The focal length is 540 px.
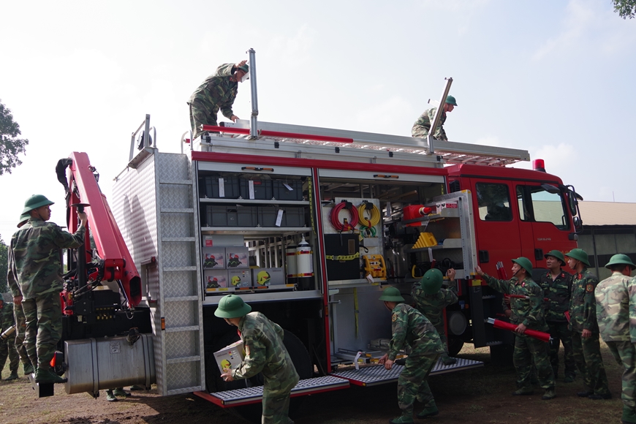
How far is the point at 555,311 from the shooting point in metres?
7.69

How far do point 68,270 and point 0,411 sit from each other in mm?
2492

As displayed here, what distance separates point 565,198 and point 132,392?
757 cm

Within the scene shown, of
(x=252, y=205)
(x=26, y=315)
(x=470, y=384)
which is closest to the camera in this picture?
(x=26, y=315)

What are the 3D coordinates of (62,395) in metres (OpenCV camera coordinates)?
(-3.97, 2.86, 8.41)

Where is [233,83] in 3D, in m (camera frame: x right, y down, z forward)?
(-1.20, -1.82, 7.66)

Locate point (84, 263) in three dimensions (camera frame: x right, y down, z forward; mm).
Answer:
(-2525, 557, 5852)

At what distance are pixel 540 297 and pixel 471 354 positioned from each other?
384cm

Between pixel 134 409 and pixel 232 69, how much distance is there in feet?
15.5

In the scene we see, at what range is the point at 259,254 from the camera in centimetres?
804

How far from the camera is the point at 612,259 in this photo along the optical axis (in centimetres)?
596

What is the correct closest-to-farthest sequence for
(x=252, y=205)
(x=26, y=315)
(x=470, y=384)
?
(x=26, y=315) < (x=252, y=205) < (x=470, y=384)

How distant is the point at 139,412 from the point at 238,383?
5.92 feet

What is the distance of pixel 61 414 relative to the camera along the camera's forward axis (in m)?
7.04

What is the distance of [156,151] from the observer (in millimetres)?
5855

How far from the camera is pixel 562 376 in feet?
26.9

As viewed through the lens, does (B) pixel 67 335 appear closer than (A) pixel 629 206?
Yes

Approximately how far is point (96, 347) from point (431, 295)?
402cm

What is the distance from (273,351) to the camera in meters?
4.55

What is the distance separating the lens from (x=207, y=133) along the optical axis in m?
6.29

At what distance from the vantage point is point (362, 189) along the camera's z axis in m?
8.05

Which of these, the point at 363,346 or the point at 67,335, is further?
the point at 363,346

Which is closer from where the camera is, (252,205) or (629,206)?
(252,205)
